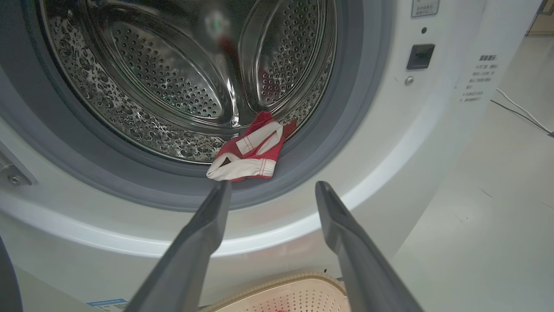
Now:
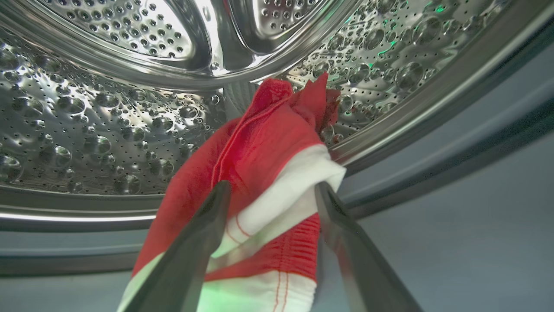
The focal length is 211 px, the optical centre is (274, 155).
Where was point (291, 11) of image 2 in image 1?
[278, 92]
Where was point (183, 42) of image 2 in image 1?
[217, 108]
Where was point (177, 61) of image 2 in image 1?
[211, 119]
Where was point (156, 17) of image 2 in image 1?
[204, 95]
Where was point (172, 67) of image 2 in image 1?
[209, 122]
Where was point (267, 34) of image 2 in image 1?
[264, 104]
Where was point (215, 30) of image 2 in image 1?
[235, 102]
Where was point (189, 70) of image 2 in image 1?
[218, 124]
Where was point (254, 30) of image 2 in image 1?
[257, 102]
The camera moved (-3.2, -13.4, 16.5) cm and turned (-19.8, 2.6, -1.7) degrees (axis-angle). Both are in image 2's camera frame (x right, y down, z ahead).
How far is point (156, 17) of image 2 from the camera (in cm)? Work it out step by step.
Match in image 1: (204, 95)
Lens distortion: too large to triangulate
Depth ≈ 26.8 cm
